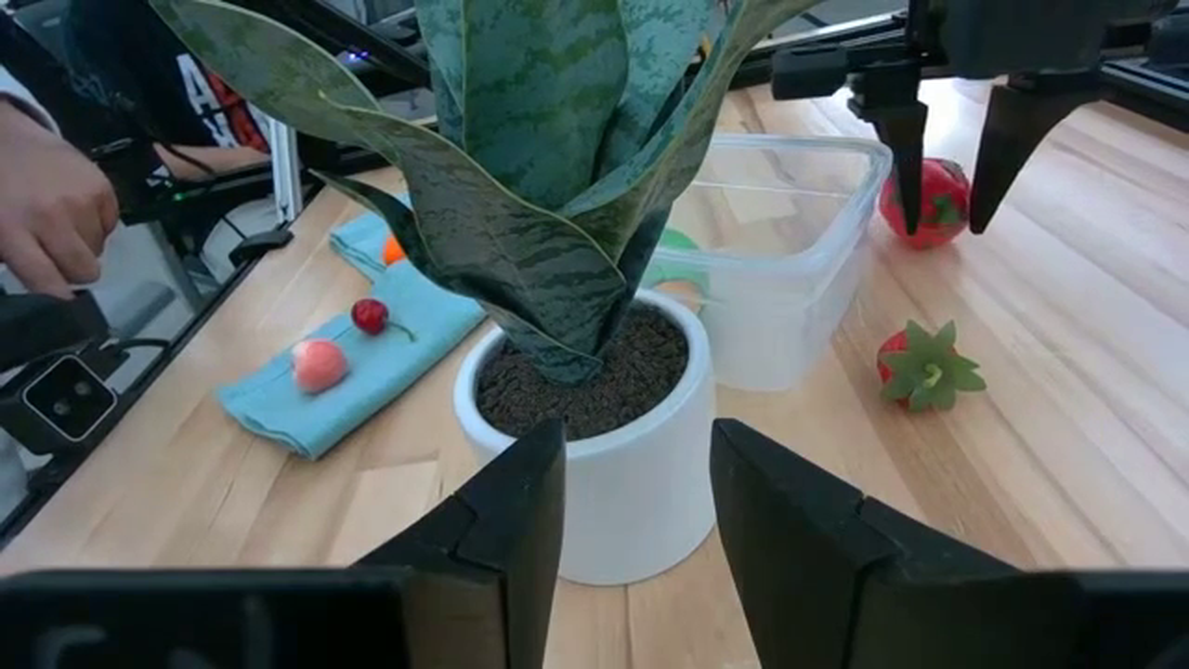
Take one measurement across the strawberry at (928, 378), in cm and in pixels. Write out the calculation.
Physical size: about 3.8 cm
Edge pixels: (903, 332), (946, 410)
Size in the image = sqrt((946 - 903)^2 + (410 - 332)^2) = 89 px
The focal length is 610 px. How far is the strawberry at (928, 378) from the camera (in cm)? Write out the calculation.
Distance from the camera = focal length * physical size / size in the image = 610 * 3.8 / 89 = 26.0 cm
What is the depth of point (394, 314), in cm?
41.2
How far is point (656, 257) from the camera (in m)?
0.248
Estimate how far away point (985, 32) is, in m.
0.226
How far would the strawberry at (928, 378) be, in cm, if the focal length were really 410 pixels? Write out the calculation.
Distance from the camera = focal length * physical size / size in the image = 410 * 3.8 / 89 = 17.5 cm
